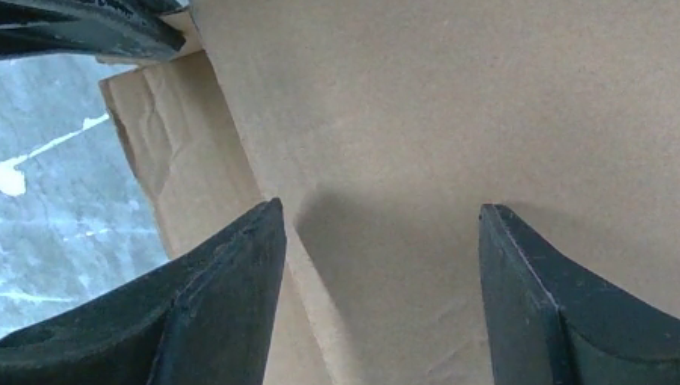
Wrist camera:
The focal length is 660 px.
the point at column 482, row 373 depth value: 0.155 m
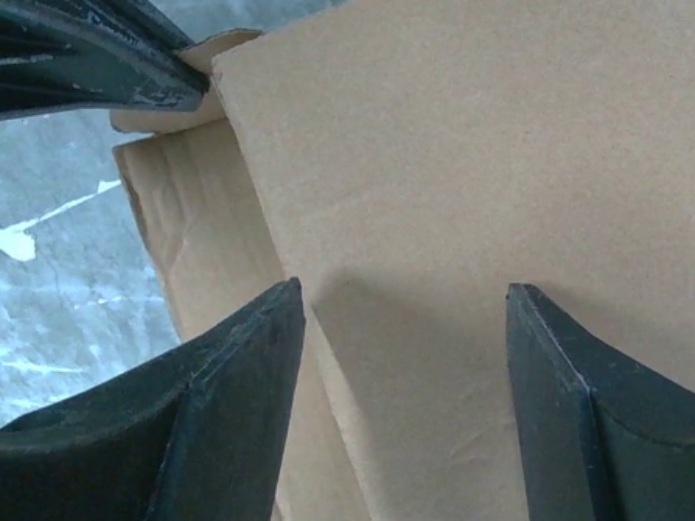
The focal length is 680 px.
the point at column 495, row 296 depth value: 0.147 m
